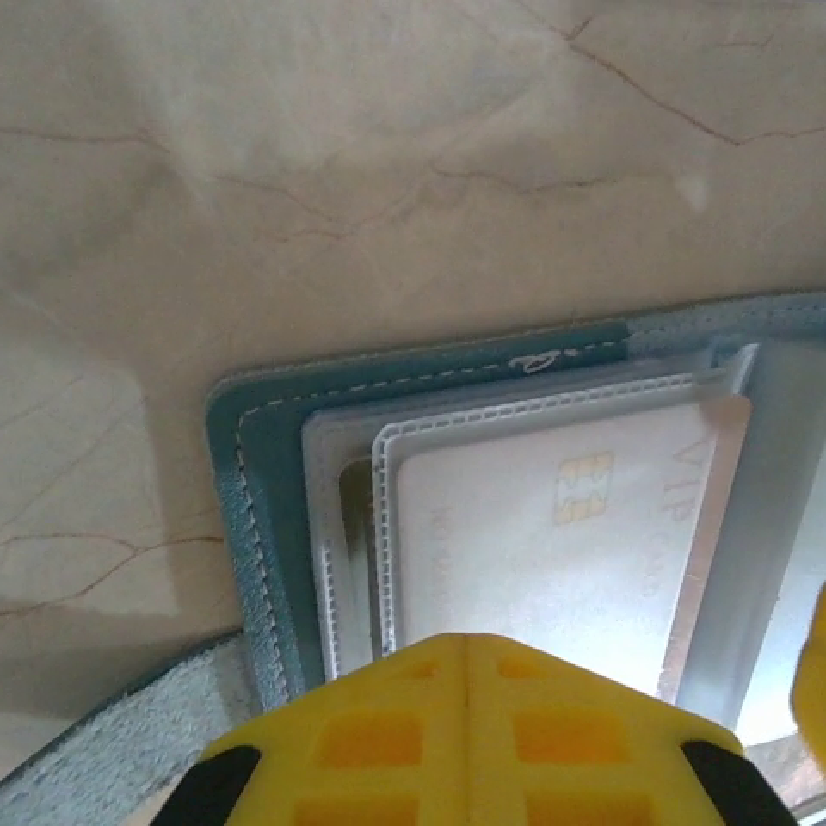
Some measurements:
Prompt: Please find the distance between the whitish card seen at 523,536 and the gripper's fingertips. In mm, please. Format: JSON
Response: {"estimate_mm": 20}

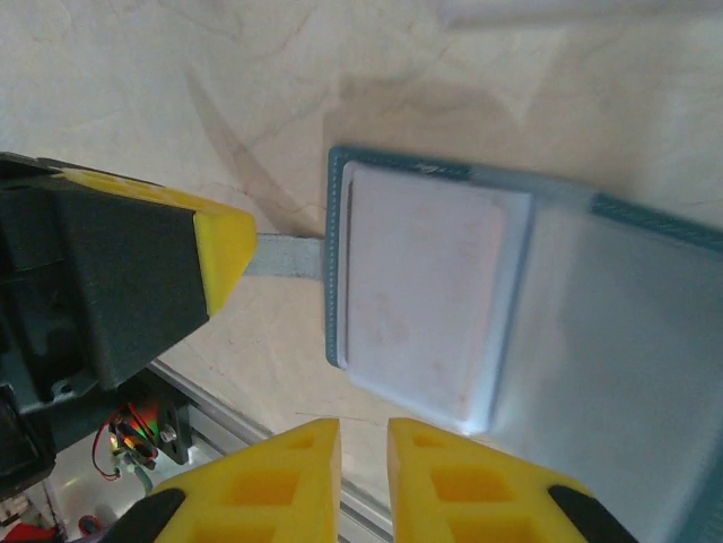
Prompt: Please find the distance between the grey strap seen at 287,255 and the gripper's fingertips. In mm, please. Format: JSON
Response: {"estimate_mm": 123}

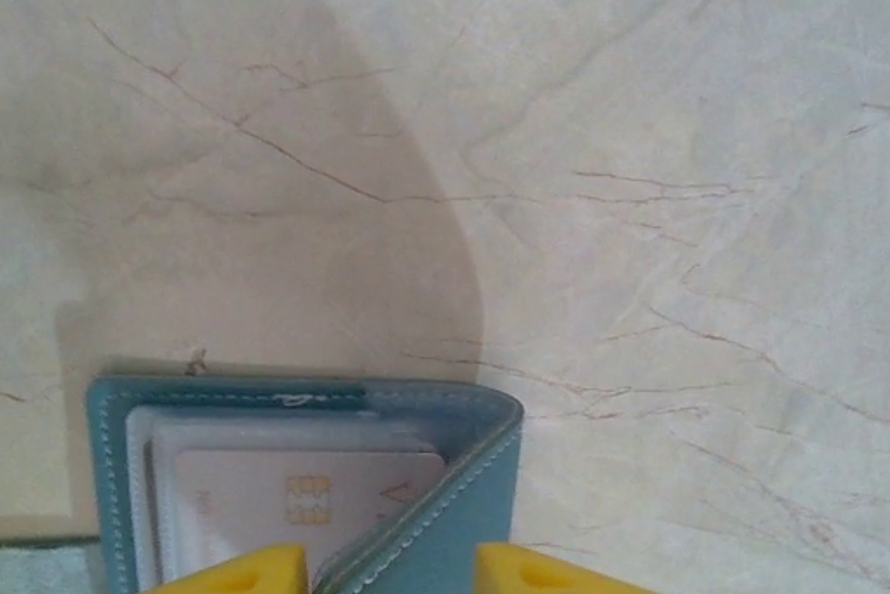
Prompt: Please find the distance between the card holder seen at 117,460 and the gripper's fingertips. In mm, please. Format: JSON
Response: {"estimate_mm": 78}

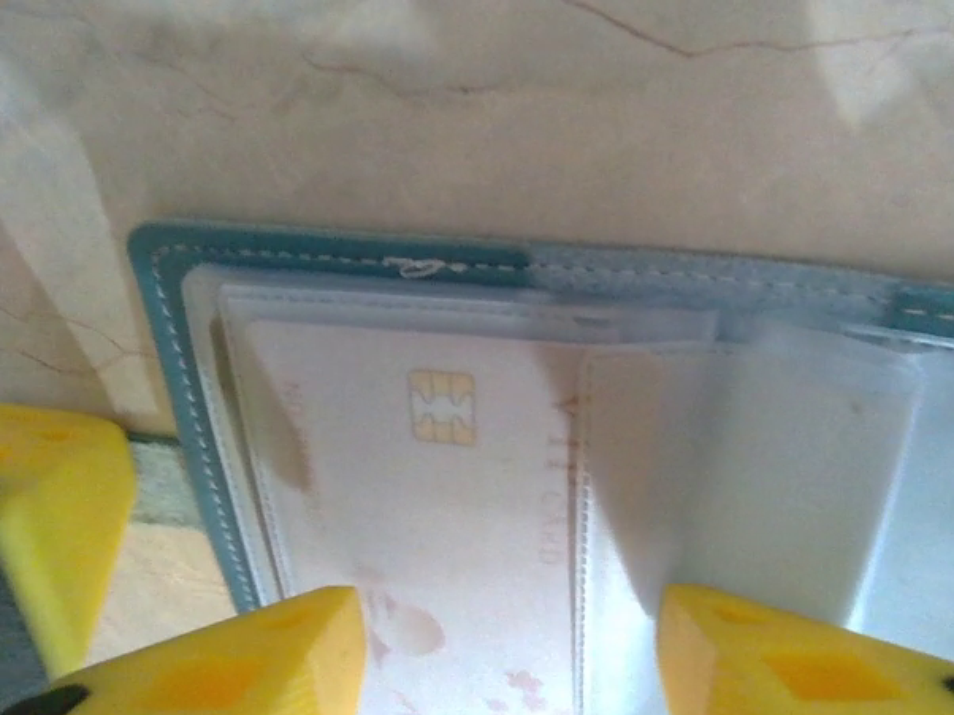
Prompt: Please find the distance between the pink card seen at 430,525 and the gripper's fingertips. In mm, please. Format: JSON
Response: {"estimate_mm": 18}

